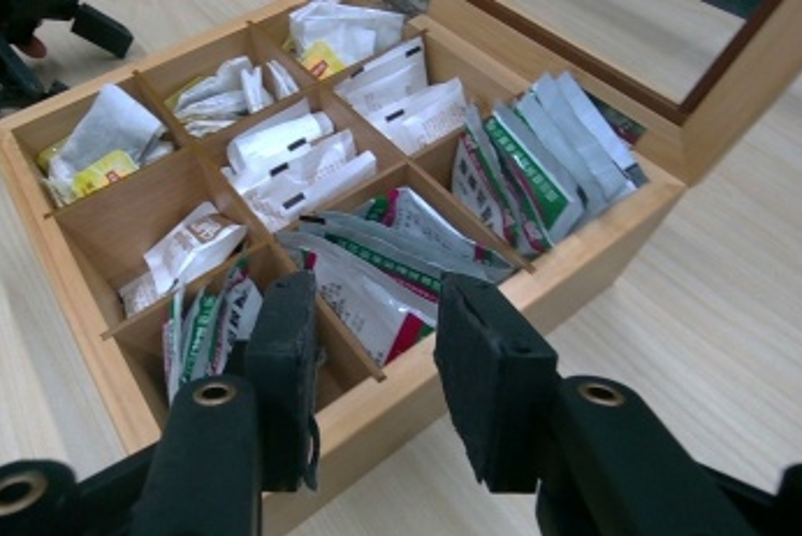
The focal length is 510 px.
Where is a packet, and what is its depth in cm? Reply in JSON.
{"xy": [202, 240], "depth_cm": 22.1}
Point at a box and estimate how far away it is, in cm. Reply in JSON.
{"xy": [487, 49], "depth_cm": 25.5}
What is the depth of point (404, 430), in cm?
20.2
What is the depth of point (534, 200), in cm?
19.9
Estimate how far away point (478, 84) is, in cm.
25.4
